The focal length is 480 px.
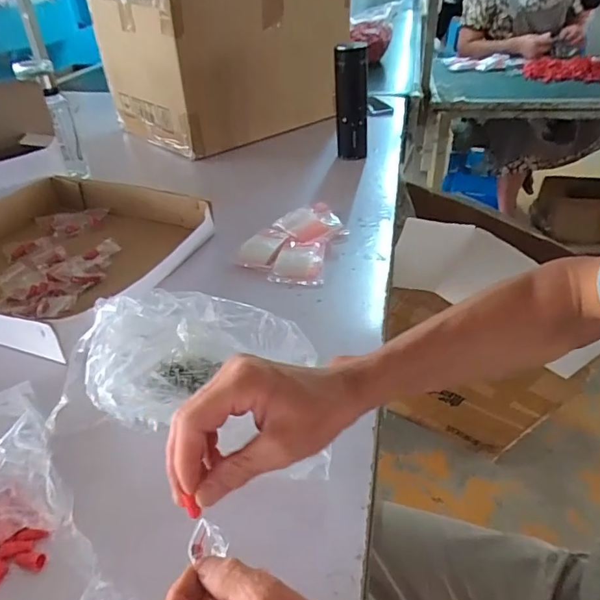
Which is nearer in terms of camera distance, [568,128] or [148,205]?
[148,205]

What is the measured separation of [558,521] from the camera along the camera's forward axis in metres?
1.198

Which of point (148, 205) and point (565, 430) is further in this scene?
point (565, 430)

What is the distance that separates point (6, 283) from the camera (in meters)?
0.677

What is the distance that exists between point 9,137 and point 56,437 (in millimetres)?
766

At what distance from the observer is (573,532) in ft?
3.791

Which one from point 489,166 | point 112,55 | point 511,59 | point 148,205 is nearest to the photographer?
point 148,205

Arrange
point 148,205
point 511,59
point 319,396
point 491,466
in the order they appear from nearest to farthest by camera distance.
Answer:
point 319,396 → point 148,205 → point 491,466 → point 511,59

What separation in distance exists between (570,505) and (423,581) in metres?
0.974

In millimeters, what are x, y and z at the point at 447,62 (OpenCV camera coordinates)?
(563, -912, 1840)

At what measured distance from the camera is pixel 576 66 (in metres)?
1.732

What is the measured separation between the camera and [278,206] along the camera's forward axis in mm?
1324

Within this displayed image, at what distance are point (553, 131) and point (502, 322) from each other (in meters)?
1.971

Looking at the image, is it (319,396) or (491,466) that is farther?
(491,466)

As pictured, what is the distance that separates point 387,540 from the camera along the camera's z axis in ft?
1.604

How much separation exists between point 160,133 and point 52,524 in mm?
1010

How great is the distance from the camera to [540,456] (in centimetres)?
134.3

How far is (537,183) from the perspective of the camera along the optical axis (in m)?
2.422

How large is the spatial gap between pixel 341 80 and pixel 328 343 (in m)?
0.617

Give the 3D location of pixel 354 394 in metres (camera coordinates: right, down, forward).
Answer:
(0.037, 0.065, 0.331)

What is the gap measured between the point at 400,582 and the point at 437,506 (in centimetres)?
82.6

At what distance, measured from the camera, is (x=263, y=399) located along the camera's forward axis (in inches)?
11.74

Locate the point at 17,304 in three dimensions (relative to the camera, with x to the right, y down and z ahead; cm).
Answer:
(-39.0, 0.6, 66.3)
